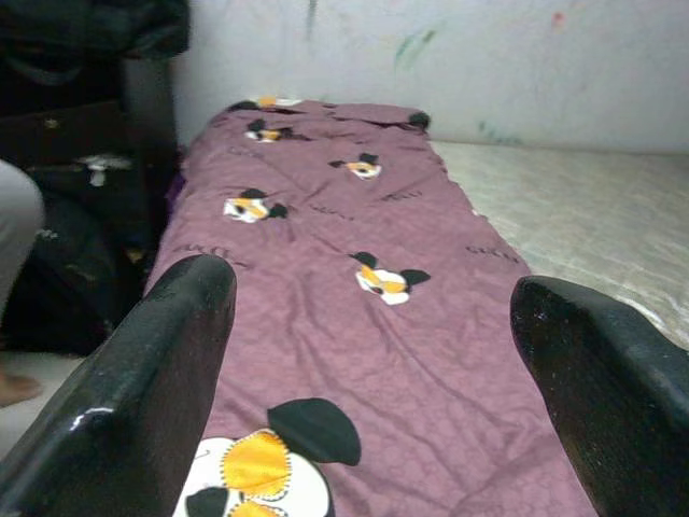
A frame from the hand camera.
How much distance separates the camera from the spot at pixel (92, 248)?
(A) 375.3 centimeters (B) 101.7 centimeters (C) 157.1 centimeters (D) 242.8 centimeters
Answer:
B
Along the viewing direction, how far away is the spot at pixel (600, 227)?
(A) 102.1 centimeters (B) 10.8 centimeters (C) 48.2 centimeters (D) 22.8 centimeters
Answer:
A
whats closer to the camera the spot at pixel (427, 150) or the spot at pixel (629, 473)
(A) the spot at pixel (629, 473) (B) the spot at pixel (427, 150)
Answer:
A
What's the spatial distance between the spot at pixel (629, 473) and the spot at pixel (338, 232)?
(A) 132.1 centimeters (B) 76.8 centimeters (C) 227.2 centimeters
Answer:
B
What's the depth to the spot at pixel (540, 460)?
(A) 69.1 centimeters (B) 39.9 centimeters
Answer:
B
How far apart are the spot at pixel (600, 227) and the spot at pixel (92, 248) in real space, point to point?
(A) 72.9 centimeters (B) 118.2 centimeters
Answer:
B
